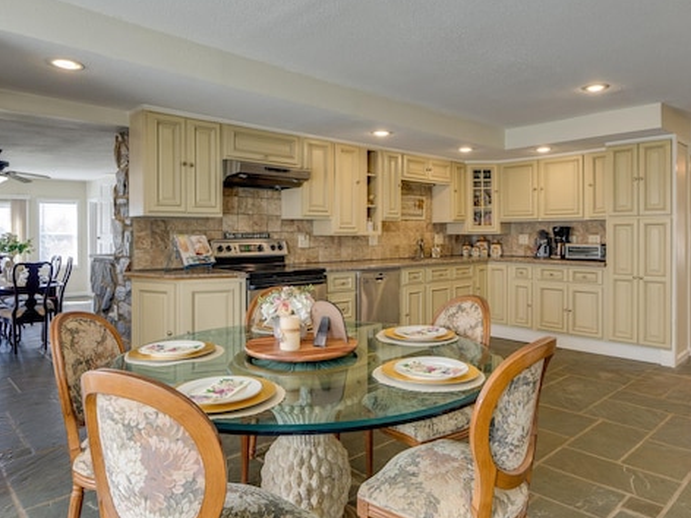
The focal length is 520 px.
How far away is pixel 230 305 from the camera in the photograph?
13.3 ft

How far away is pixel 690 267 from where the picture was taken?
16.1 feet

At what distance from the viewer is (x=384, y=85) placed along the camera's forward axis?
12.8ft

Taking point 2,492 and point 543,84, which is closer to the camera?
point 2,492

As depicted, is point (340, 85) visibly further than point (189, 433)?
Yes

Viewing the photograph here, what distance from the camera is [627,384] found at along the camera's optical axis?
405cm

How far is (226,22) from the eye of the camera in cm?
283

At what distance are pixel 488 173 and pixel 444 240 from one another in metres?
1.00

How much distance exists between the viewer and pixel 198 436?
3.42 feet

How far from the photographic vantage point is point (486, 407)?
1278 mm

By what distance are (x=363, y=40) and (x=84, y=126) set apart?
262 cm

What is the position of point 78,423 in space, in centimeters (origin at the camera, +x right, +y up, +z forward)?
(-96, -59, 186)

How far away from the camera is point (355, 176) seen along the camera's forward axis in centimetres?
529

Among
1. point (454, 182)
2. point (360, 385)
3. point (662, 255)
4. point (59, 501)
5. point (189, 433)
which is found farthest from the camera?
point (454, 182)

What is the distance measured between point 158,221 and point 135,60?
5.62ft

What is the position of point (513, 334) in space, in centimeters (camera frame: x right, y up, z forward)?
(199, -90, 602)

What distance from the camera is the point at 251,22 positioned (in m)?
2.82

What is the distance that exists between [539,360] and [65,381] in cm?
160

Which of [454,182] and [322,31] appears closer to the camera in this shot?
[322,31]

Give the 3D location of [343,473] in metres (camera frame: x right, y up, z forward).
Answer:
(-0.01, -0.81, 1.92)

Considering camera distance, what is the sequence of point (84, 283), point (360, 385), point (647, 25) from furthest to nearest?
point (84, 283) > point (647, 25) > point (360, 385)

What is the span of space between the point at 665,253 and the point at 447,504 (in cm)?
433

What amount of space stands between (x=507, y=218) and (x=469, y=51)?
3.32 m
